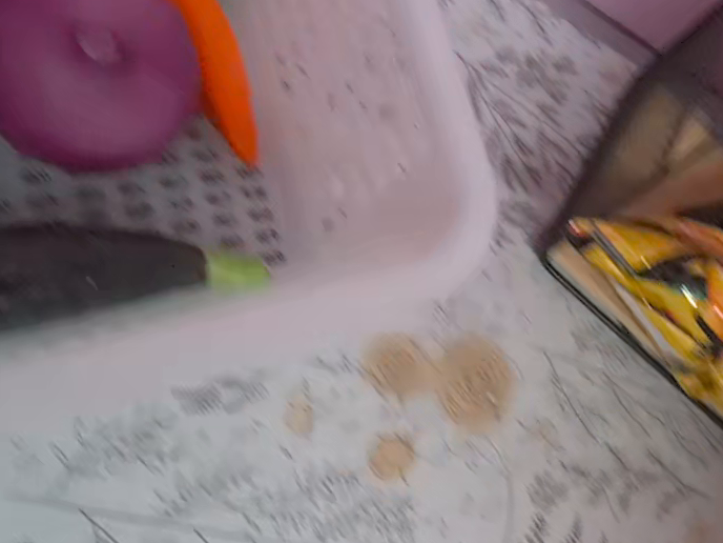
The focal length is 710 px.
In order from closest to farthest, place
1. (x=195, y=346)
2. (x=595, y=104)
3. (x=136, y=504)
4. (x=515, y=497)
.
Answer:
(x=195, y=346)
(x=136, y=504)
(x=515, y=497)
(x=595, y=104)

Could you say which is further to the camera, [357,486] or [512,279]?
[512,279]

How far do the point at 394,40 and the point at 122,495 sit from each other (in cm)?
18.7

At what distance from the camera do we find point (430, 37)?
257 mm

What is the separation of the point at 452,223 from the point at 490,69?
0.191 metres

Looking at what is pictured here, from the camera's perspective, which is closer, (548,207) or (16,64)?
(16,64)

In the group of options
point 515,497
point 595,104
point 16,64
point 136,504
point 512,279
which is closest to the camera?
point 16,64

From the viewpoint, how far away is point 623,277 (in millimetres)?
303

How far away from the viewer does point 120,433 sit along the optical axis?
0.944 ft

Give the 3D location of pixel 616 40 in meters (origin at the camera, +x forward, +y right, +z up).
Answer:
(0.447, 0.170, 0.143)

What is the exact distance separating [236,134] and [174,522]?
0.147m

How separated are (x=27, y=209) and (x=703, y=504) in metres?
0.353

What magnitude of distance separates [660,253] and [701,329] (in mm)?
37

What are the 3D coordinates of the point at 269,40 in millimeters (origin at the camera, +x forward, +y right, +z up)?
(333, -38, 97)

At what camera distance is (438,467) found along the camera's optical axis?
1.063 feet

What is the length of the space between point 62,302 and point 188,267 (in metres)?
0.043

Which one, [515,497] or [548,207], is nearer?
[515,497]

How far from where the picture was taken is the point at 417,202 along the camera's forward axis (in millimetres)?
261

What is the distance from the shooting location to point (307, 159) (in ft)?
1.057

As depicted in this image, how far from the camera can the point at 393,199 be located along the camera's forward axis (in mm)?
274

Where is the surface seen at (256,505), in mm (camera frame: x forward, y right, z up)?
(295, -39, -88)

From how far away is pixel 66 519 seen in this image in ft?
0.899

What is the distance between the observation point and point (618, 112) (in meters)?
0.418
